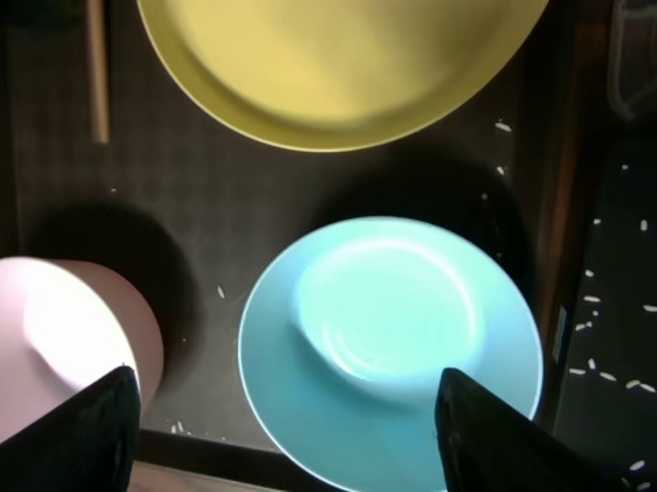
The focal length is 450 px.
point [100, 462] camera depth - 7.5 cm
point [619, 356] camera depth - 21.3 cm
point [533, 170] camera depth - 20.5 cm
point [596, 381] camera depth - 21.6 cm
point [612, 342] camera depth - 21.3 cm
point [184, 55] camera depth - 21.2 cm
